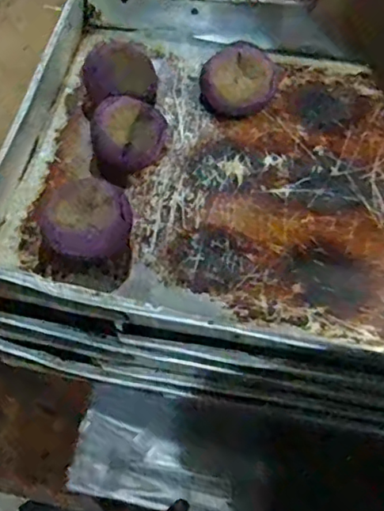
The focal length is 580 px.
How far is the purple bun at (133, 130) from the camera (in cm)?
59.1
